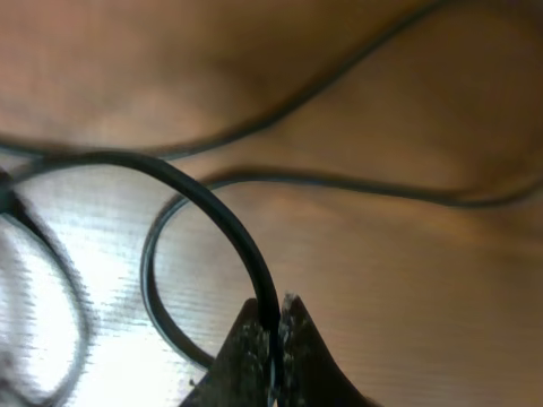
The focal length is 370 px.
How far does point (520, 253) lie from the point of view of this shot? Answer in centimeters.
21.3 centimeters

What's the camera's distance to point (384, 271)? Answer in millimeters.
197 millimeters

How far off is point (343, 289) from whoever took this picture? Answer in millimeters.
194 millimeters

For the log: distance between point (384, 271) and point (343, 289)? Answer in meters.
0.024 meters

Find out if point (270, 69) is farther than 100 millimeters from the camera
yes

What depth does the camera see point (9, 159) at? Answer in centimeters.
14.8 centimeters

